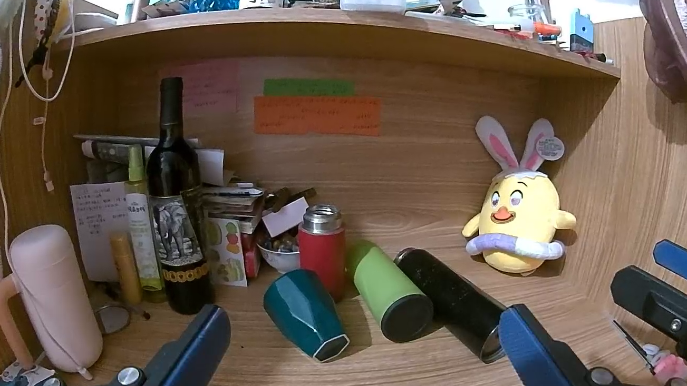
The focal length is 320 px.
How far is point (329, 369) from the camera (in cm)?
31.2
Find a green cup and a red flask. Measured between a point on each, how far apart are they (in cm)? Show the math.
Green cup: at (392, 298), depth ~ 34.7 cm
Red flask: at (321, 251), depth ~ 39.8 cm
Difference across the image ~ 9.7 cm
Depth difference = 39.8 - 34.7 = 5.1 cm
Total distance = sqrt(difference across the image**2 + depth difference**2) = sqrt(9.7**2 + 5.1**2) = 11.0 cm
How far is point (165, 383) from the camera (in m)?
0.064
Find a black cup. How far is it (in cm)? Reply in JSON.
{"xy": [453, 304], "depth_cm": 35.4}
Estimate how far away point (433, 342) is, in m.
0.363
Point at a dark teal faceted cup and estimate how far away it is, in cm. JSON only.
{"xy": [305, 314], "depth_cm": 31.5}
